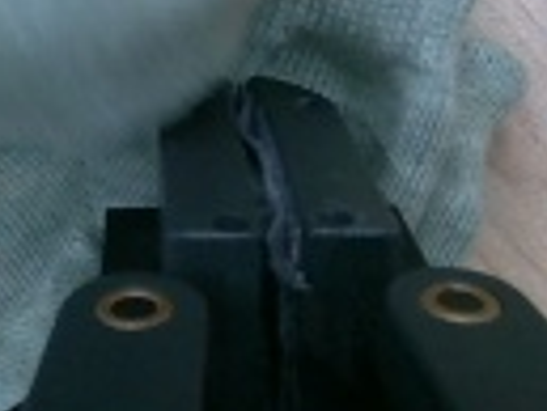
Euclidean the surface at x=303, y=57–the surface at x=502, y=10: 32 millimetres
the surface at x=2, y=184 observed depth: 99 millimetres
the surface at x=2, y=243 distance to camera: 99 millimetres
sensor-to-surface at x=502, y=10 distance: 115 millimetres
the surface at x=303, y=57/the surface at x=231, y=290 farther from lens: The surface at x=303, y=57
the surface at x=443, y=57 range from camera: 94 millimetres
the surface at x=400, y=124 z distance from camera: 94 millimetres
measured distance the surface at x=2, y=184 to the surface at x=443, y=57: 49 millimetres
